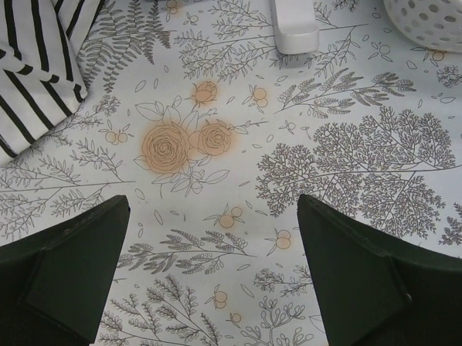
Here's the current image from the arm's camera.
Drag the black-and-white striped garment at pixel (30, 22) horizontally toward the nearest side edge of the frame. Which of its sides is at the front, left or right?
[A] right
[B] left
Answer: B
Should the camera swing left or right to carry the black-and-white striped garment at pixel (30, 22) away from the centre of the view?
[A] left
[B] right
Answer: B
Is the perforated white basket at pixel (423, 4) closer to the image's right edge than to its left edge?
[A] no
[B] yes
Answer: B
